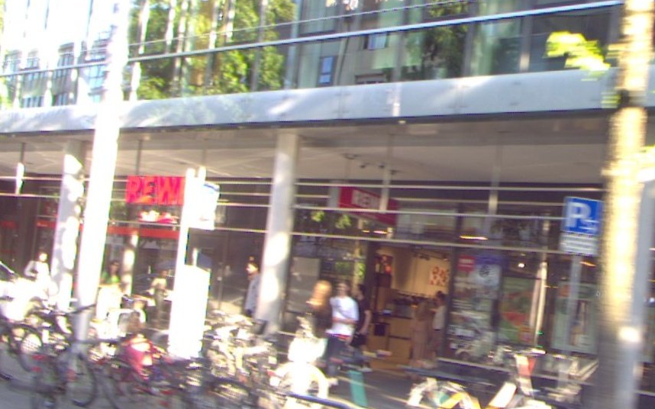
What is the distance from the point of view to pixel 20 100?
18.9 meters

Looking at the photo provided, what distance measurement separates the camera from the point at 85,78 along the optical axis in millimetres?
17677

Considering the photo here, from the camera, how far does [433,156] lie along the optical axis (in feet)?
41.3

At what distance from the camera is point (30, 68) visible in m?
18.9

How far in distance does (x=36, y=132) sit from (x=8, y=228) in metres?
11.3

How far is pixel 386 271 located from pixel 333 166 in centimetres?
1119

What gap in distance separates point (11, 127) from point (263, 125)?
25.8 feet

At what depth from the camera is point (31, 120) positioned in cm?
1813

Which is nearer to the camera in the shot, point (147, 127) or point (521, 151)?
point (521, 151)

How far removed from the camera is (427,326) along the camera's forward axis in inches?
571

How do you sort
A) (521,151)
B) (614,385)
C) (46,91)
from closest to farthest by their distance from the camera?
(614,385) → (521,151) → (46,91)

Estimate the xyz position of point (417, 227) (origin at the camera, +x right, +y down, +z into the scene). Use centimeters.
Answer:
(184, 43, 1538)

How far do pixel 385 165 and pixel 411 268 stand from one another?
1329 centimetres

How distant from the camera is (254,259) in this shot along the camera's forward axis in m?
18.1

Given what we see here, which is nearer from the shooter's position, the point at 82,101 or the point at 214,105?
the point at 214,105

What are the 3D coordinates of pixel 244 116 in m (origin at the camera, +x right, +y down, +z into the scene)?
(-1.32, -1.39, 13.50)

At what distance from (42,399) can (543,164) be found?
306 inches

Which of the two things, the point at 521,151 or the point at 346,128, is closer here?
the point at 521,151

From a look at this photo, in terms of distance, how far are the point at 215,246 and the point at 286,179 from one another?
6145mm

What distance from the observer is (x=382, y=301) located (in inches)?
844

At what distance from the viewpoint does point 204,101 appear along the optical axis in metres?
14.3

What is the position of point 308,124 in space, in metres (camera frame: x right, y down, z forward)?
(-0.25, -1.21, 12.63)

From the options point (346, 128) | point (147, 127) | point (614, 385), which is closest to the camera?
point (614, 385)
